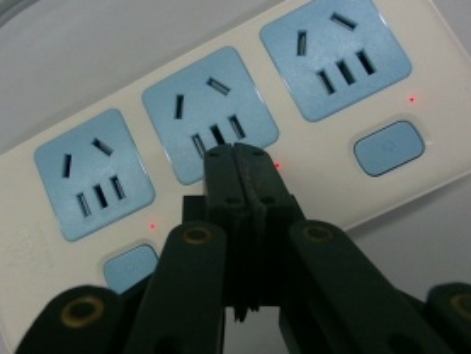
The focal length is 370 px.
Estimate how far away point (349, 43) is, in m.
0.110
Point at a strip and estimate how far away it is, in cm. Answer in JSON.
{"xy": [437, 91], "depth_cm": 10.4}
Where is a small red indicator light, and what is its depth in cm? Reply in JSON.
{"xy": [278, 165], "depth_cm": 10.9}
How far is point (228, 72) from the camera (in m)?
0.116
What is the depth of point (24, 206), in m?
0.124
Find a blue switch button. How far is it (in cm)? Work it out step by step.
Location: (388, 147)
Endpoints: (359, 163), (419, 132)
Size in the image = sqrt((419 - 359)^2 + (163 - 132)^2) = 68 px
True size ≈ 1.9 cm
Depth = focal length * true size / size in the image = 370 * 1.9 / 68 = 10.3 cm
